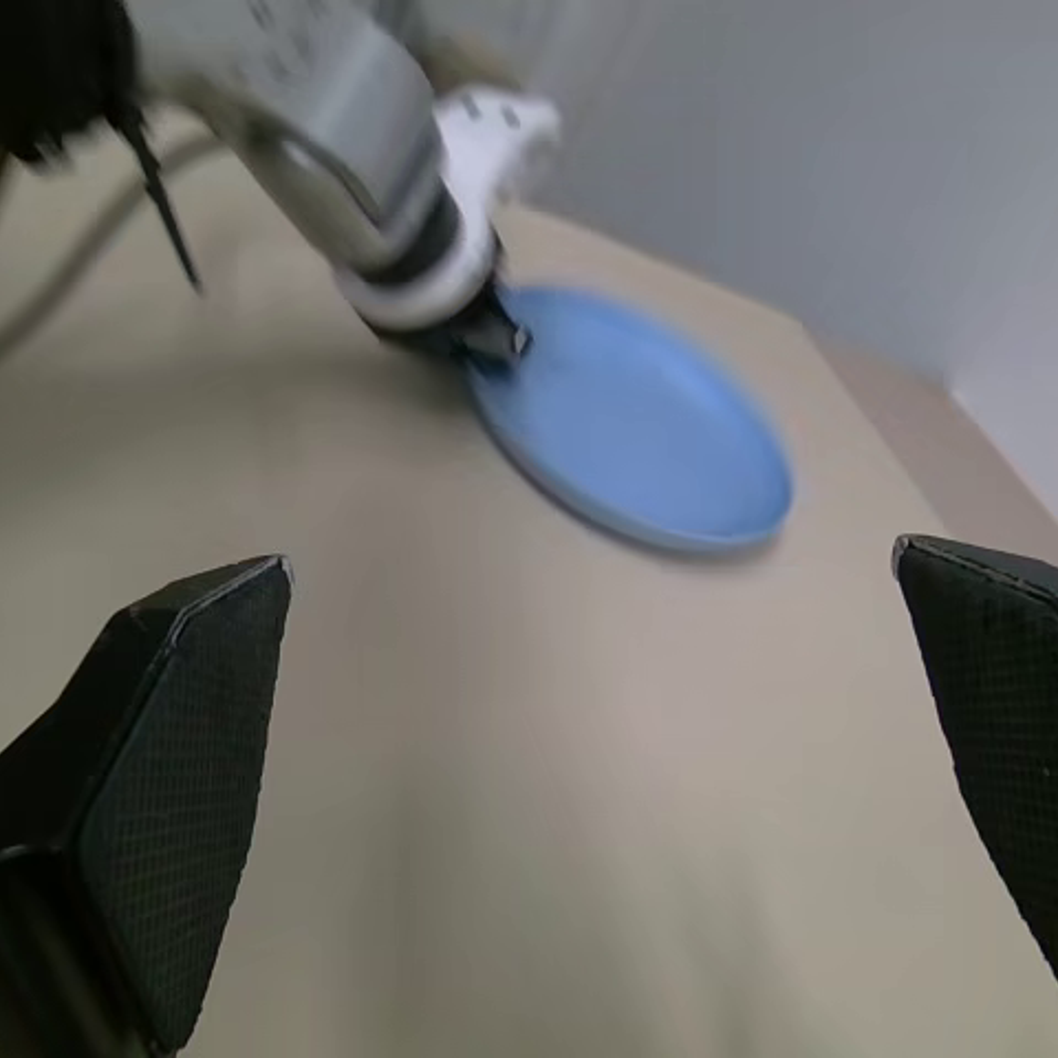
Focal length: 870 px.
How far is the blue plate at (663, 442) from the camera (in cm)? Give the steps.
Real span ≈ 15.3 cm
Opposite edges: (519, 366), (788, 509)
Span in pixels = √((788 - 519)² + (509 - 366)²) = 305 px
Depth = focal length · real span / span in pixels = 870 · 15.3 / 305 = 43.6 cm
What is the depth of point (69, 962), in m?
0.059
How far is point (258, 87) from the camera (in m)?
0.235
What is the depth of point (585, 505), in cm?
37.8
